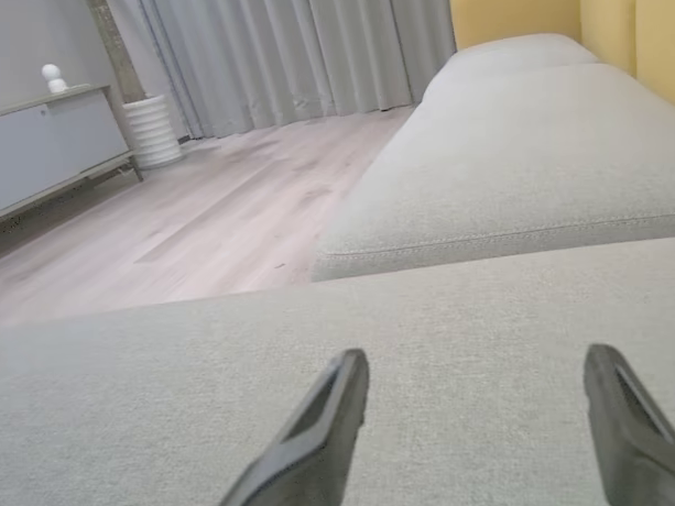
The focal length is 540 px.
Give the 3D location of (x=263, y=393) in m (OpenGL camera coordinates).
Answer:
(-0.041, -0.079, -0.316)

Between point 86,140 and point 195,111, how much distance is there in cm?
133.8

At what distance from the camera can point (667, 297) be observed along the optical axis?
29.6 centimetres

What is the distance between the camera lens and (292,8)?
3669mm

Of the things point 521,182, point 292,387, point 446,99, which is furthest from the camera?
point 446,99

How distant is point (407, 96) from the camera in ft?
11.990

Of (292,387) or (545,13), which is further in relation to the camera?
(545,13)

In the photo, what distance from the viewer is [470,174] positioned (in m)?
0.681

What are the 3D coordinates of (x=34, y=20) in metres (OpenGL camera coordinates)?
(-1.435, 1.116, -3.145)

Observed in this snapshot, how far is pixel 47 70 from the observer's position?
300.4 centimetres

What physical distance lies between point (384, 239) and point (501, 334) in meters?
0.330

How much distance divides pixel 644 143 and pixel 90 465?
2.179 ft

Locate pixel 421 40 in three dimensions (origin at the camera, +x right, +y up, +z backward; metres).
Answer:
(0.528, 1.319, -3.514)

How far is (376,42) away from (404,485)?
365.5cm

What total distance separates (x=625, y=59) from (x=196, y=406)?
1547 mm

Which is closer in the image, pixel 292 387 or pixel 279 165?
pixel 292 387

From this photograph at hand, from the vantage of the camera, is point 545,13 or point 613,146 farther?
point 545,13

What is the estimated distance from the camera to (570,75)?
3.975ft

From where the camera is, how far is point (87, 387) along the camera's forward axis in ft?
1.275

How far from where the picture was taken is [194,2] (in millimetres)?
3826

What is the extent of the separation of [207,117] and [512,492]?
4118 mm

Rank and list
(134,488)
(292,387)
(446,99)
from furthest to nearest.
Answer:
(446,99), (292,387), (134,488)

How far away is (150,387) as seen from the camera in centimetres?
36.1
